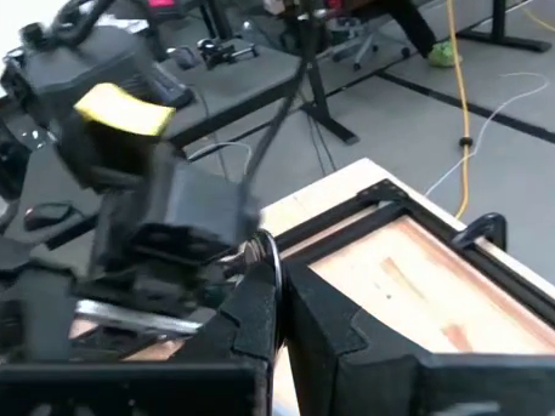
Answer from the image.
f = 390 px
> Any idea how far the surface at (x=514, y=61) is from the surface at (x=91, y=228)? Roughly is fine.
About 119 inches.
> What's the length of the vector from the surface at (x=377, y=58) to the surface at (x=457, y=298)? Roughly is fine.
About 131 inches.
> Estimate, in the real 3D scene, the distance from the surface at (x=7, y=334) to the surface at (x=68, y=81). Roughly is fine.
About 5 inches.
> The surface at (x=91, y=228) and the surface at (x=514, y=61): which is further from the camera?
The surface at (x=514, y=61).
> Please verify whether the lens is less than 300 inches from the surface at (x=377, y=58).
Yes.
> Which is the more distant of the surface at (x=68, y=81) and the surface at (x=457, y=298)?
The surface at (x=457, y=298).
